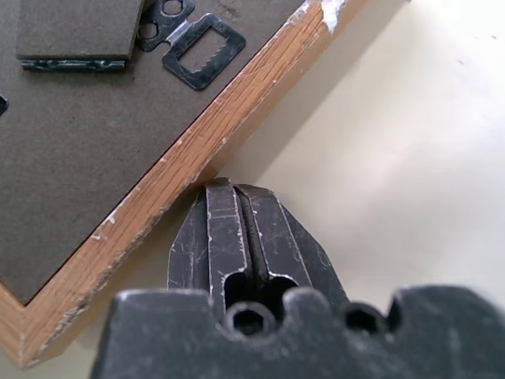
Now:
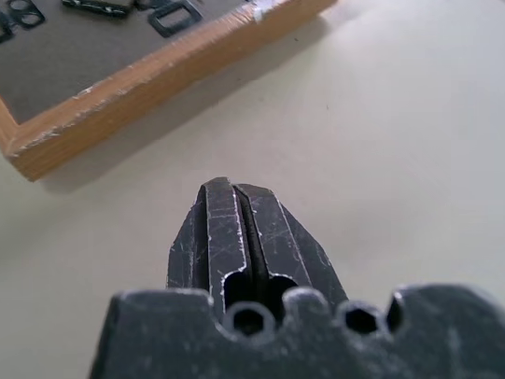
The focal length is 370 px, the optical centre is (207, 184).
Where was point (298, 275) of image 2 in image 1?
on the gripper
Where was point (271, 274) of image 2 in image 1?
on the gripper
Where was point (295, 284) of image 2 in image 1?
on the gripper
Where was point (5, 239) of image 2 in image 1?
out of view
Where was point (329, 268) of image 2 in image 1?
on the gripper
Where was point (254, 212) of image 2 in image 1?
on the gripper
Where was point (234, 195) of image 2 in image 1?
on the gripper
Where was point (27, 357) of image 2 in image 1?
out of view
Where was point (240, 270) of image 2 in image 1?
on the gripper
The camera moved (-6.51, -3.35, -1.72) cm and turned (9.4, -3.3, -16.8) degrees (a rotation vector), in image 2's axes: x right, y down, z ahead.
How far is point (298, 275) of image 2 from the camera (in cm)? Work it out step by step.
In image 1: it moves with the camera, so can't triangulate
Estimated depth ~ 6.2 cm
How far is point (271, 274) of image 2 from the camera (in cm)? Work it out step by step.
In image 1: it moves with the camera, so can't triangulate
Estimated depth ~ 6.3 cm
